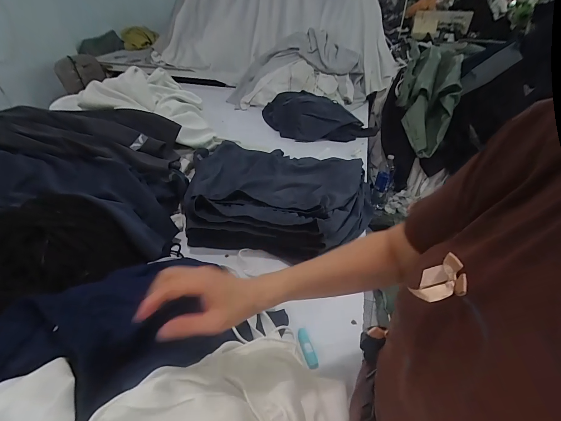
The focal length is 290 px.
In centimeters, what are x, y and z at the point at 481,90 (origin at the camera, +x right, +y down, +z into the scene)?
(92.9, -55.7, 132.8)

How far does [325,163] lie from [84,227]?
69.5 centimetres

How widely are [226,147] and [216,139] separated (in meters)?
0.094

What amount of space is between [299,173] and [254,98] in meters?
0.746

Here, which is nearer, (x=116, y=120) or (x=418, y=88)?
(x=116, y=120)

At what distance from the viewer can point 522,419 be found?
156 mm

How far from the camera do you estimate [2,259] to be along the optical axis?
1.435 feet

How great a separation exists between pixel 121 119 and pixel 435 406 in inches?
35.68

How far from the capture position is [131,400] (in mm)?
307

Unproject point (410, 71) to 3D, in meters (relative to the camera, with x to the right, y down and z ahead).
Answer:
(0.679, -0.721, 1.494)

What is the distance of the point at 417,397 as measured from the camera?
22.4 centimetres

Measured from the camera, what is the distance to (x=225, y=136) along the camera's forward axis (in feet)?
4.566

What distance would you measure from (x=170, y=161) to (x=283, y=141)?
0.542 m

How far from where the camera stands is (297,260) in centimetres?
66.6

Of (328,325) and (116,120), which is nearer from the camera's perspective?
(328,325)

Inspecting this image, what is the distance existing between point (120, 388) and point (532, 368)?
440 millimetres

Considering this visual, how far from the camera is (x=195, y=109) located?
3.456 ft

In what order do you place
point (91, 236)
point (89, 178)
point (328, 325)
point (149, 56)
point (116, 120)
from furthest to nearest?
point (149, 56), point (116, 120), point (89, 178), point (328, 325), point (91, 236)

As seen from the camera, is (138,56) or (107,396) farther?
(138,56)

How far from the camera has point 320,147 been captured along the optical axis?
117.4 cm

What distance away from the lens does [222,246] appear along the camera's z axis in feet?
2.322

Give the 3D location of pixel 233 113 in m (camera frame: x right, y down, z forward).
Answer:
(-0.238, -0.495, 1.465)

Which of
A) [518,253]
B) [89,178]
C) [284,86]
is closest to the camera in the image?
[518,253]
